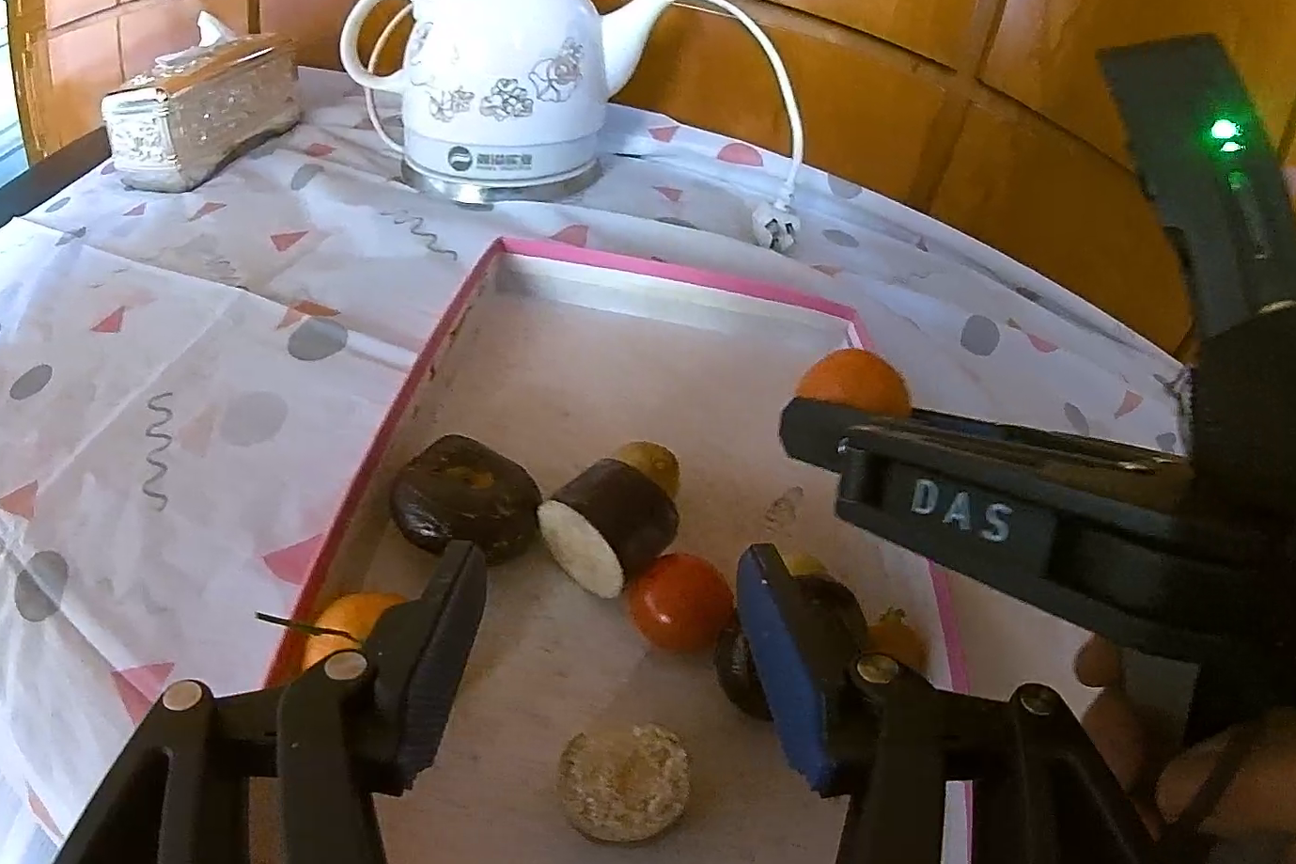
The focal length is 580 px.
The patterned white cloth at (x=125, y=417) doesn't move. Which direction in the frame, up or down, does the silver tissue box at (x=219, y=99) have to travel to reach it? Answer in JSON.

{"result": "down"}

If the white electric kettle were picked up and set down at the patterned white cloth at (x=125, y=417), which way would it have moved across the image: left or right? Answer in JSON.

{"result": "left"}

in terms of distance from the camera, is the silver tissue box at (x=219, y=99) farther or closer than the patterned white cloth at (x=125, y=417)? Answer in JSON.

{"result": "farther"}

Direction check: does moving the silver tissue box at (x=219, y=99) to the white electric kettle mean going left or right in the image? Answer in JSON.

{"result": "right"}

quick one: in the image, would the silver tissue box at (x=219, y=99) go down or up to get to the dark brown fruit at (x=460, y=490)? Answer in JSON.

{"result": "down"}

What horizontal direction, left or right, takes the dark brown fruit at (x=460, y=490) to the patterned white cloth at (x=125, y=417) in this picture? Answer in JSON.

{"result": "left"}

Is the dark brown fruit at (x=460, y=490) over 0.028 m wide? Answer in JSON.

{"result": true}

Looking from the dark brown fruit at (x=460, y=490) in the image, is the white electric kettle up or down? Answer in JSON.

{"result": "up"}

